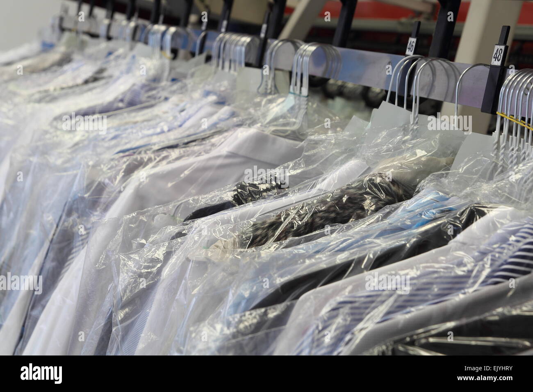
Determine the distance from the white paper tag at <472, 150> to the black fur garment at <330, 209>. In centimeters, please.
About 27.0 cm

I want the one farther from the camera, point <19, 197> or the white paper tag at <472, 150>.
Point <19, 197>

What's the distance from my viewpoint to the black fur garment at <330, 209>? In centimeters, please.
About 119.9 cm

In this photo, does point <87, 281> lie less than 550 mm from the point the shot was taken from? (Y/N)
N

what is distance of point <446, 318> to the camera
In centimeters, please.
About 94.1 cm

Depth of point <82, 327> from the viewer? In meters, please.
About 1.344 m

